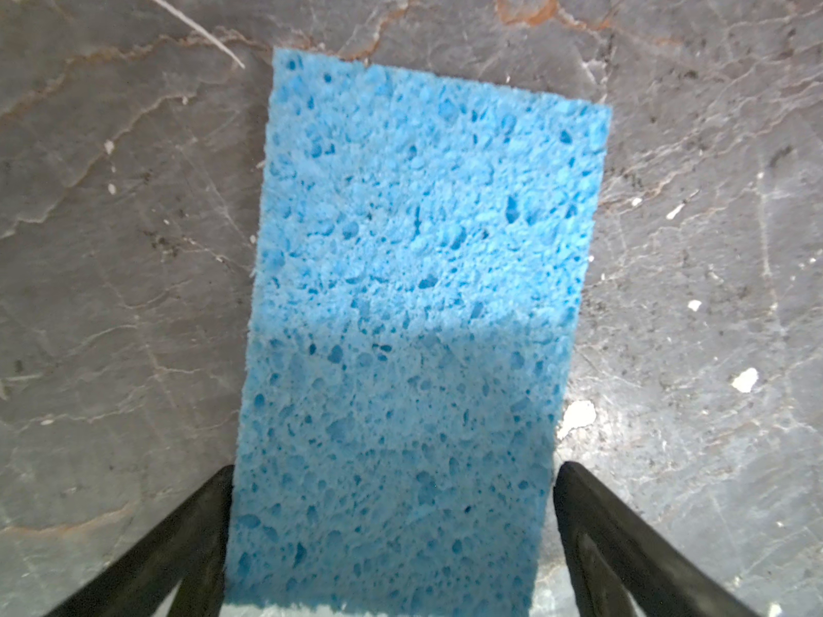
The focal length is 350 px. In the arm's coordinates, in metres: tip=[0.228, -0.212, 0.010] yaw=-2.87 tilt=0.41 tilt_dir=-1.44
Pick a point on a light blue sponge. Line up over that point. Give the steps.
Light blue sponge: at (432, 181)
Where the gripper would land: (399, 492)
Gap right in the image ≈ 0.006 m
Gap up in the image ≈ 0.074 m
Image right, in the arm's axes = (cos(yaw), sin(yaw)) = (cos(-2.87), sin(-2.87)) = (-0.963, -0.268)
Image up, in the arm's axes = (-sin(yaw), cos(yaw)) = (0.268, -0.963)
Move = gap right × image right + gap up × image up = 0.006 × (-0.963, -0.268) + 0.074 × (0.268, -0.963) = (0.014, -0.073) m
Goal = tip + move = (0.228, -0.212) + (0.014, -0.073) = (0.242, -0.285) m
Length of the move = √(0.014² + (-0.073)²) = 0.074 m
Lined up to begin with (within 0.02 m)? 0.074 ≥ 0.02, so no
